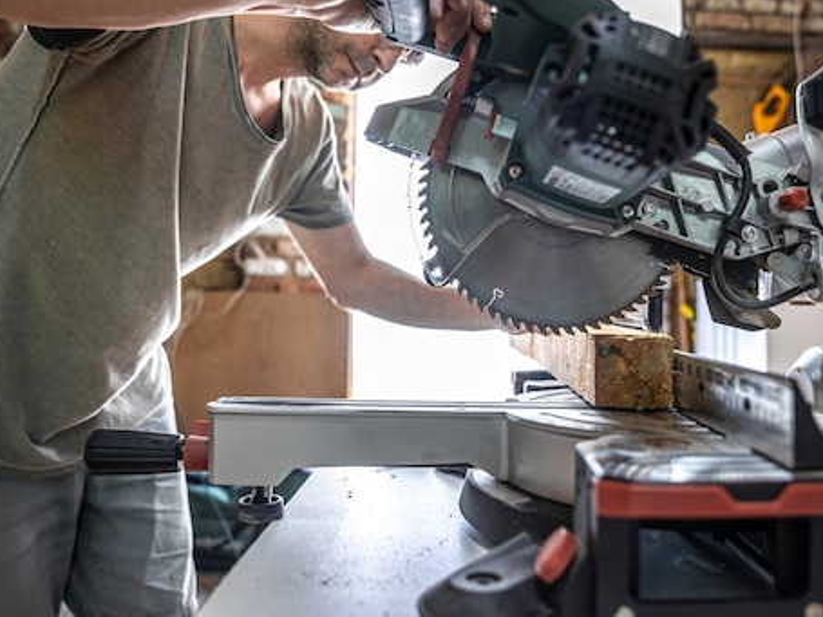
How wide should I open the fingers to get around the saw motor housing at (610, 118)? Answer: approximately 114 millimetres
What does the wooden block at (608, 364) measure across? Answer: approximately 73 millimetres
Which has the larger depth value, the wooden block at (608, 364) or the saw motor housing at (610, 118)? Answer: the wooden block
